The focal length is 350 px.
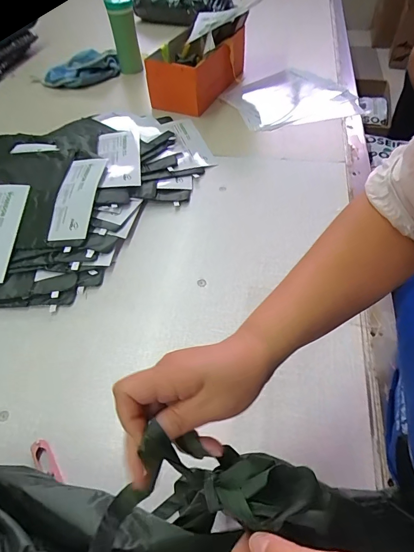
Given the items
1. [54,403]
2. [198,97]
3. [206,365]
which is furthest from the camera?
[198,97]

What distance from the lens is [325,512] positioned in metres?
0.24

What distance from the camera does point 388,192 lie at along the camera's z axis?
314 millimetres

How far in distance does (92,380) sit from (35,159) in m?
0.49

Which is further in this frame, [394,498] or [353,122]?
[353,122]

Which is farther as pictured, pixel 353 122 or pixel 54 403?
pixel 353 122

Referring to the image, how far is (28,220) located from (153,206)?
0.727ft

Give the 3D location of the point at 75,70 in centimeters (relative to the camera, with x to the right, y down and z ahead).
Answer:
(-35.5, -55.3, 94.2)

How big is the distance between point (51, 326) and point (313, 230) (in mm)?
474

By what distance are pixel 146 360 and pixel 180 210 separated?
31.5 centimetres

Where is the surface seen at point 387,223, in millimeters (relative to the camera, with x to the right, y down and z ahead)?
(159, -46, 308)

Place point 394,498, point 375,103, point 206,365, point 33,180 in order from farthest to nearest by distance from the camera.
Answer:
1. point 375,103
2. point 33,180
3. point 394,498
4. point 206,365

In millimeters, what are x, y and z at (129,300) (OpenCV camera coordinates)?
(-123, 38, 555)

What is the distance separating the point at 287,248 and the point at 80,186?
0.40m

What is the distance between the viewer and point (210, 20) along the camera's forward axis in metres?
1.06

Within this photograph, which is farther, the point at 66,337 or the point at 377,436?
the point at 66,337

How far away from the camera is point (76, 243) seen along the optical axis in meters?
0.59

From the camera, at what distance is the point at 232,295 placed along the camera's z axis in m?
0.56

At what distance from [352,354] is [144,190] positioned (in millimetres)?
468

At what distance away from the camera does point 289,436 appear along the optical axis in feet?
1.38

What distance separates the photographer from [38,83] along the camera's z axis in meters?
1.03

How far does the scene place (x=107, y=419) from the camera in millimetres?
445

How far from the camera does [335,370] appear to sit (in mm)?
463
